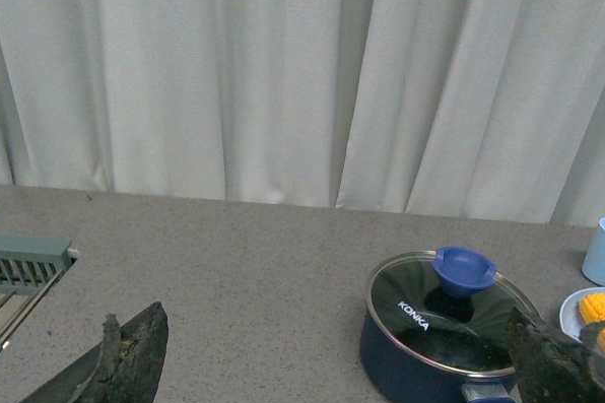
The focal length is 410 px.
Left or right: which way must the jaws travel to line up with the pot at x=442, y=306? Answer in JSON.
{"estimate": "right"}
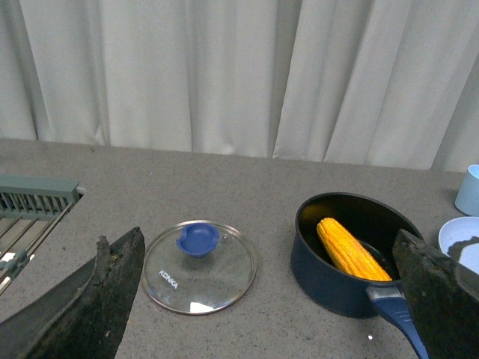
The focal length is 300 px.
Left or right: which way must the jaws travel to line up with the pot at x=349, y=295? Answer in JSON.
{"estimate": "right"}
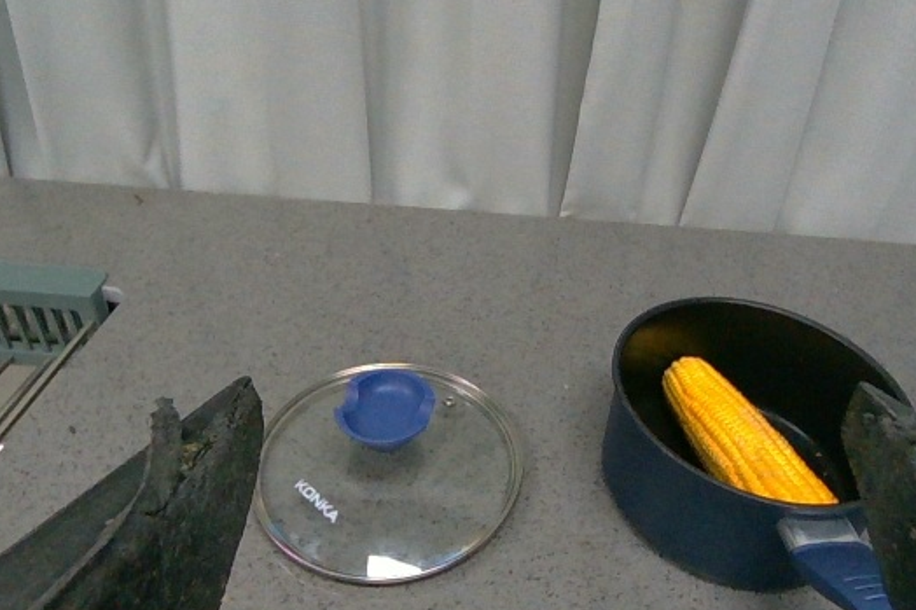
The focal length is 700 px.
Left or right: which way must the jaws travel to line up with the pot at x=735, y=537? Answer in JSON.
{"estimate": "right"}
